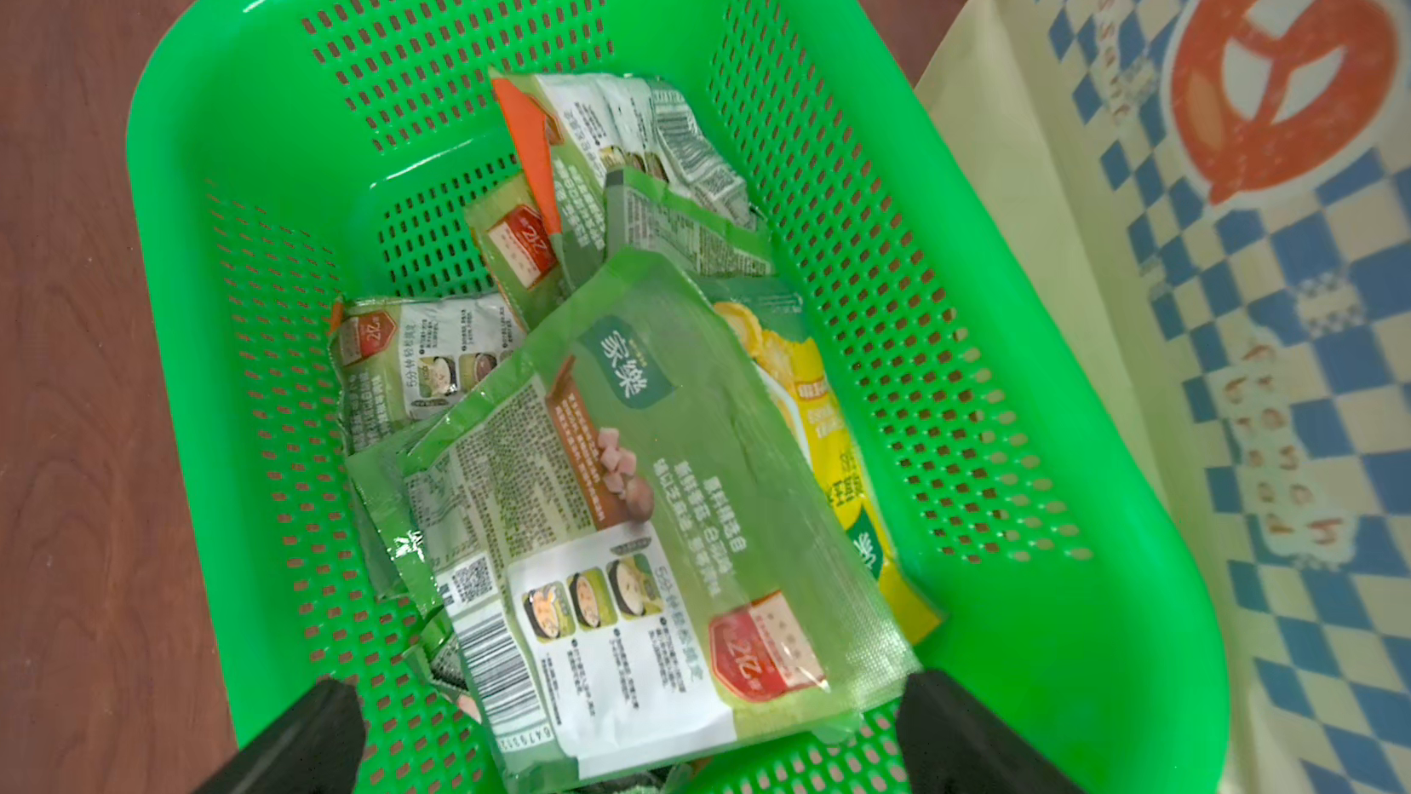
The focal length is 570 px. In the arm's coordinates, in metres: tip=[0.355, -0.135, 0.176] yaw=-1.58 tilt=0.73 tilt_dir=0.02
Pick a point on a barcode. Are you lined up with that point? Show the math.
Barcode: pixel (488, 661)
Spot straight below the gripper: (644, 619)
Error right in the picture ~ -0.055 m
Error up in the picture ~ -0.017 m
Picture right, in the arm's axes = (cos(yaw), sin(yaw)) = (cos(-1.58), sin(-1.58)) = (-0.009, -1.000)
Picture up, in the arm's axes = (-sin(yaw), cos(yaw)) = (1.000, -0.009)
Move = error right * picture right + error up * picture up = -0.055 * (-0.009, -1.000) + (-0.017) * (1.000, -0.009) = (-0.017, 0.055) m
New position = tip + move = (0.355, -0.135) + (-0.017, 0.055) = (0.338, -0.080) m
Length of the move = sqrt((-0.017)**2 + 0.055**2) = 0.058 m
Lined up (within 0.02 m)? 0.058 >= 0.02, so no
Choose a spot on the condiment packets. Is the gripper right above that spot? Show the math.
Condiment packets: pixel (628, 516)
Spot straight below the gripper: (644, 619)
Error right in the picture ~ -0.005 m
Error up in the picture ~ 0.028 m
Picture right, in the arm's axes = (cos(yaw), sin(yaw)) = (cos(-1.58), sin(-1.58)) = (-0.009, -1.000)
Picture up, in the arm's axes = (-sin(yaw), cos(yaw)) = (1.000, -0.009)
Move = error right * picture right + error up * picture up = -0.005 * (-0.009, -1.000) + 0.028 * (1.000, -0.009) = (0.028, 0.005) m
New position = tip + move = (0.355, -0.135) + (0.028, 0.005) = (0.383, -0.130) m
Length of the move = sqrt(0.028**2 + 0.005**2) = 0.028 m
Lined up (within 0.02 m)? 0.028 >= 0.02, so no
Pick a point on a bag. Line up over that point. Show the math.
Bag: pixel (1071, 303)
Spot straight below the gripper: (644, 619)
Error right in the picture ~ 0.146 m
Error up in the picture ~ 0.092 m
Picture right, in the arm's axes = (cos(yaw), sin(yaw)) = (cos(-1.58), sin(-1.58)) = (-0.009, -1.000)
Picture up, in the arm's axes = (-sin(yaw), cos(yaw)) = (1.000, -0.009)
Move = error right * picture right + error up * picture up = 0.146 * (-0.009, -1.000) + 0.092 * (1.000, -0.009) = (0.091, -0.147) m
New position = tip + move = (0.355, -0.135) + (0.091, -0.147) = (0.446, -0.282) m
Length of the move = sqrt(0.091**2 + (-0.147)**2) = 0.173 m
Lined up before the move (within 0.02 m)? 0.173 >= 0.02, so no
